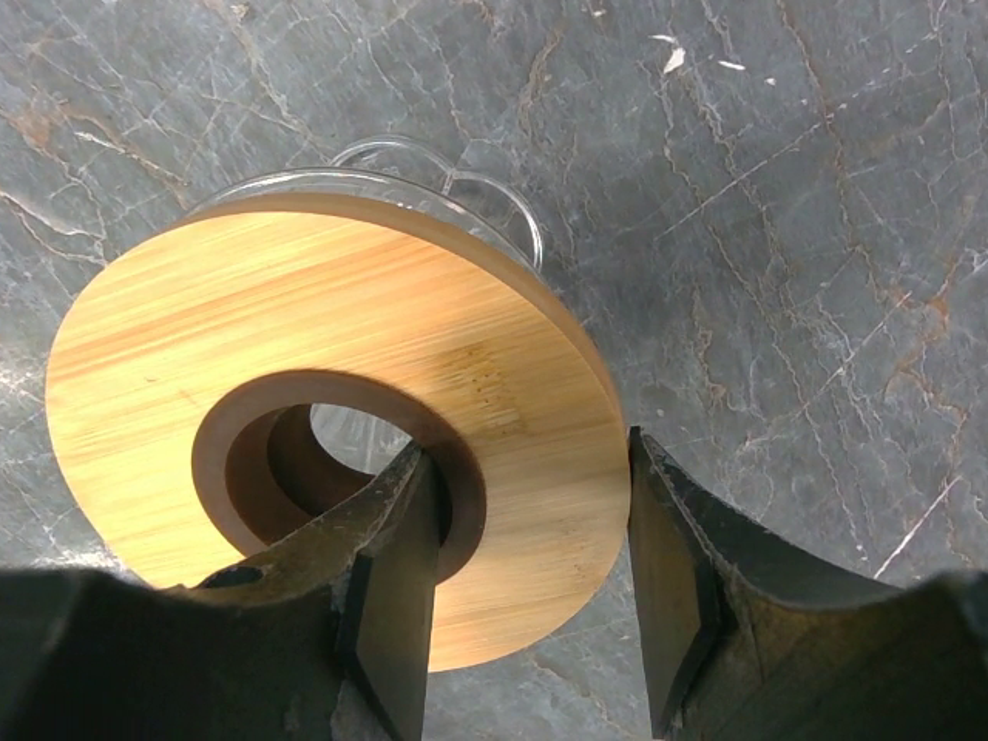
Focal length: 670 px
1. Is the gripper currently to the right of the round wooden collar, so that it must move left? (Y/N)
Y
2. Camera distance of the round wooden collar? Round it.
around 12 cm
